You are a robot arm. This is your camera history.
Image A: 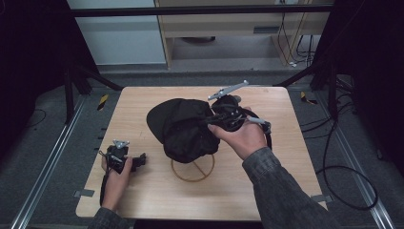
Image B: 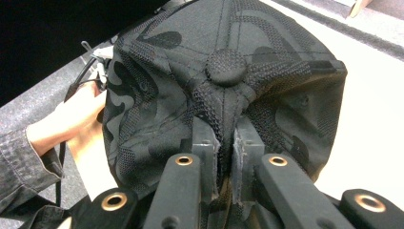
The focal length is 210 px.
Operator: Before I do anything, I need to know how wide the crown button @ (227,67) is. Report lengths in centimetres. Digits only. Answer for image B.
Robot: 1.8
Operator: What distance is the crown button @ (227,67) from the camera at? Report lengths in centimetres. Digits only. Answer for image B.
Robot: 9.6
